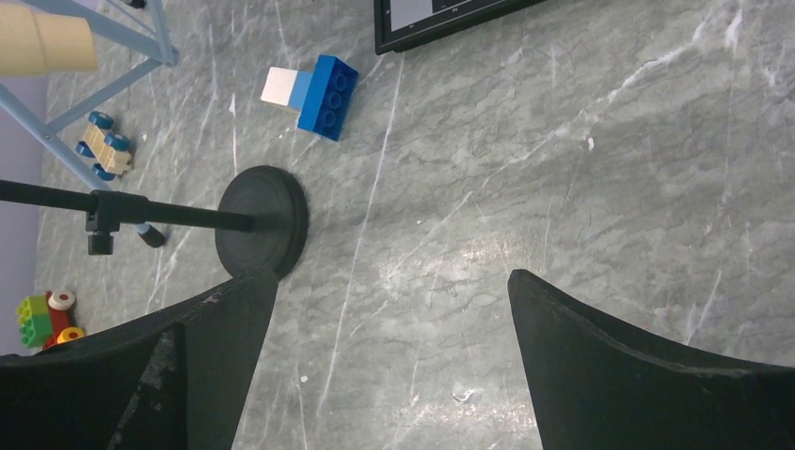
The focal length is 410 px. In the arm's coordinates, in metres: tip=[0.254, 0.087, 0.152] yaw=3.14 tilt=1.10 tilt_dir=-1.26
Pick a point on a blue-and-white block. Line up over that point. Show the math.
Blue-and-white block: pixel (285, 89)
Going straight down, the gripper lands at: (510, 277)
Offset right in the picture ≈ -0.181 m
Offset up in the picture ≈ 0.164 m
Picture right, in the arm's axes = (cos(yaw), sin(yaw)) = (cos(3.14), sin(3.14)) = (-1.000, 0.002)
Picture up, in the arm's axes = (-sin(yaw), cos(yaw)) = (-0.002, -1.000)
Move = offset right × picture right + offset up × picture up = -0.181 × (-1.000, 0.002) + 0.164 × (-0.002, -1.000) = (0.181, -0.164) m
Target = tip + move = (0.254, 0.087) + (0.181, -0.164) = (0.435, -0.077) m
Length of the move = √(0.181² + (-0.164)²) = 0.244 m
Already lined up (within 0.02 m)? 0.244 ≥ 0.02, so no
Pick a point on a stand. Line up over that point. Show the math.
Stand: pixel (258, 220)
Going straight down, the gripper lands at: (510, 277)
Offset right in the picture ≈ -0.226 m
Offset up in the picture ≈ 0.053 m
Picture right, in the arm's axes = (cos(yaw), sin(yaw)) = (cos(3.14), sin(3.14)) = (-1.000, 0.002)
Picture up, in the arm's axes = (-sin(yaw), cos(yaw)) = (-0.002, -1.000)
Move = offset right × picture right + offset up × picture up = -0.226 × (-1.000, 0.002) + 0.053 × (-0.002, -1.000) = (0.226, -0.053) m
Target = tip + move = (0.254, 0.087) + (0.226, -0.053) = (0.480, 0.034) m
Length of the move = √(0.226² + (-0.053)²) = 0.232 m
Already lined up (within 0.02 m)? 0.232 ≥ 0.02, so no
